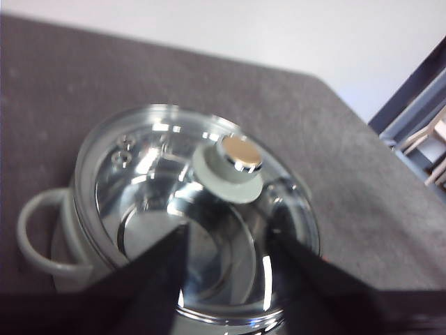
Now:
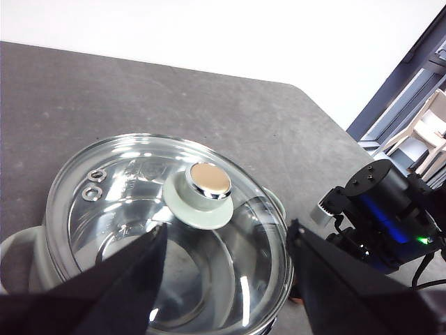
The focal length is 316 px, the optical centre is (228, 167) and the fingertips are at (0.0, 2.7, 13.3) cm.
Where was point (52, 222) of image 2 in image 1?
[81, 185]
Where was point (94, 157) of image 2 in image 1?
[122, 126]
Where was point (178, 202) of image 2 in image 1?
[207, 173]
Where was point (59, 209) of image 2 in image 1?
[88, 173]
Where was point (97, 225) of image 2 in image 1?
[122, 196]
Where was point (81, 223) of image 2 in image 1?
[107, 190]
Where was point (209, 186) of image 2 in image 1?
[241, 158]
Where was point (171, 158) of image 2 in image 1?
[199, 133]
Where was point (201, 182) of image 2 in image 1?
[233, 153]
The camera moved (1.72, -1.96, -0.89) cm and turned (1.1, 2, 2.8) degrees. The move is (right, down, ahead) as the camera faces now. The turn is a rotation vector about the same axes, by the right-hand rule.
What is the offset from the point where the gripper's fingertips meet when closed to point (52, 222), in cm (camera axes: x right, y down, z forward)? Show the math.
Same point in image 1: (81, 185)
Lens distortion: small
Corrected for the turn = (81, 185) rotated by (-1.1, -2, -2.8) degrees = (68, 199)
Disparity in y = 199 - 222 = -23 px
Pixels from centre = 199 - 167 = 32 px
Depth = (focal length × move down - pixels from centre × move ahead) / disparity = (316 × (-1.96) - 32 × (-0.89)) / (-23) = (-619.36 - (-28.48)) / (-23) = -590.88 / (-23) = 25.7 cm
Right of the camera = (x - centre x) × depth / focal length = (52 - 228) × 25.7 / 316 = -14.3 cm
Down from the camera = (y - centre y) × depth / focal length = (222 - 167) × 25.7 / 316 = 4.5 cm
From the fingertips = (right, down, depth) - fingertips = (-14.3, 4.5, 25.7) - (0.0, 2.7, 13.3) = (-14.3, 1.8, 12.4) cm
Would the fingertips close on that exact spot? no
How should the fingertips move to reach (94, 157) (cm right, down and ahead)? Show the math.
Same point in image 1: (122, 126)
Lens distortion: small
Corrected for the turn = (122, 126) rotated by (-1.1, -2, -2.8) degrees = (108, 137)
Disparity in y = 137 - 157 = -20 px
Pixels from centre = 137 - 167 = -30 px
Depth = (focal length × move down - pixels from centre × move ahead) / disparity = (316 × (-1.96) - (-30) × (-0.89)) / (-20) = (-619.36 - 26.7) / (-20) = -646.06 / (-20) = 32.3 cm
Right of the camera = (x - centre x) × depth / focal length = (94 - 228) × 32.3 / 316 = -13.7 cm
Down from the camera = (y - centre y) × depth / focal length = (157 - 167) × 32.3 / 316 = -1.0 cm
From the fingertips = (right, down, depth) - fingertips = (-13.7, -1.0, 32.3) - (0.0, 2.7, 13.3) = (-13.7, -3.7, 19.0) cm
Would the fingertips close on that exact spot? no
